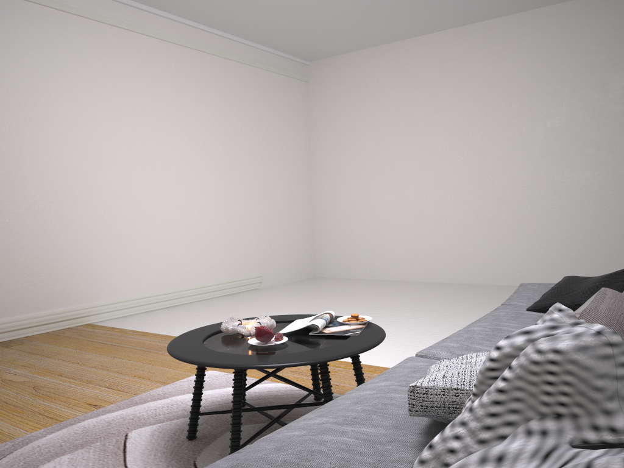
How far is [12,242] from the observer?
4.58m

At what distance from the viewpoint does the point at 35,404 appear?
2.91 meters

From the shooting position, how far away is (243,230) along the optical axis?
22.6 ft

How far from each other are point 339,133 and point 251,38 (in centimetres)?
180

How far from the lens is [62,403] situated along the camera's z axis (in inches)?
115

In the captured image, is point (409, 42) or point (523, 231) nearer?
point (523, 231)

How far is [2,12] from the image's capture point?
178 inches

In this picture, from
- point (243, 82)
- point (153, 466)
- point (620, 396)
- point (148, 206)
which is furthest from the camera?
point (243, 82)

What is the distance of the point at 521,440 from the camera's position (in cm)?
55

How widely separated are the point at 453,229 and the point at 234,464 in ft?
19.8

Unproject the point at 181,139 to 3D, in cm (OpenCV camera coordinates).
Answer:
(-171, -108, 609)

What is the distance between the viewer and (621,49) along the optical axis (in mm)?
5746

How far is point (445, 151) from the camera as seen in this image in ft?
22.7

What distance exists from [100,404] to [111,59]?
3.77 m

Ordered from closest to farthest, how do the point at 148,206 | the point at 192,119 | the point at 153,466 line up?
1. the point at 153,466
2. the point at 148,206
3. the point at 192,119

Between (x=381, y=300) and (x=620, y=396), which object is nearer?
(x=620, y=396)

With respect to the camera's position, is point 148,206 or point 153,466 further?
point 148,206

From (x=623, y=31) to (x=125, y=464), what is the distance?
20.1ft

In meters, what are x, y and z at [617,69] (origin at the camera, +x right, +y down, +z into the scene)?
(3.04, -1.76, 5.77)

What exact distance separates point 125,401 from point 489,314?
1.96 meters

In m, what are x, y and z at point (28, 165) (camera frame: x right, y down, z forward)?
(-2.65, -0.60, 4.70)

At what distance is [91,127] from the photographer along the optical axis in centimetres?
518

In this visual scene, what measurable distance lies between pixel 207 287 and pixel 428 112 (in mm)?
3566
